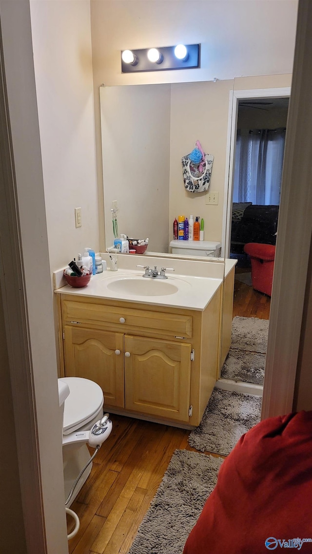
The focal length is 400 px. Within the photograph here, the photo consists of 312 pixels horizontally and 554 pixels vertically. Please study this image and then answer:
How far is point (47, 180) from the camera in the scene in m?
2.10

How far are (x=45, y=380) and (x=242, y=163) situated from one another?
1.66 metres

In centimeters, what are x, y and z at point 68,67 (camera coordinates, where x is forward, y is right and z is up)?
(219, -47, 114)

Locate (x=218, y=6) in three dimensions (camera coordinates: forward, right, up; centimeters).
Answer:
(212, 33, 143)

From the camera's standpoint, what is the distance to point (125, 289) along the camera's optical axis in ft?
8.07

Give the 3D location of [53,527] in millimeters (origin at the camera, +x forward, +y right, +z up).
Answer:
(1237, -313, -768)

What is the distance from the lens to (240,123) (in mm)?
2223

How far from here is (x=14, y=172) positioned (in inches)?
36.9

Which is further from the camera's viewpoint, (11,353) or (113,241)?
(113,241)

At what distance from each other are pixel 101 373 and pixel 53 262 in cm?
68

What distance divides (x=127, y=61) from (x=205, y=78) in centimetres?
46

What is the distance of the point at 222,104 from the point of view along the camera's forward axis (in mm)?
2236

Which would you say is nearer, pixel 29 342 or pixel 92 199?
pixel 29 342

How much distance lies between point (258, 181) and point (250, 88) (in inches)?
19.6

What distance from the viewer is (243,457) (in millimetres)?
765

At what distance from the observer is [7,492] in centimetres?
120

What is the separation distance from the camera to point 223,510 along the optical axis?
2.48 ft

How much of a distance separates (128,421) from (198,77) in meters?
1.99

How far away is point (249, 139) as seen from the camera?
220 centimetres

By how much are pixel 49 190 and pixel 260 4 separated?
4.70 feet

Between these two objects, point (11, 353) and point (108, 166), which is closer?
point (11, 353)
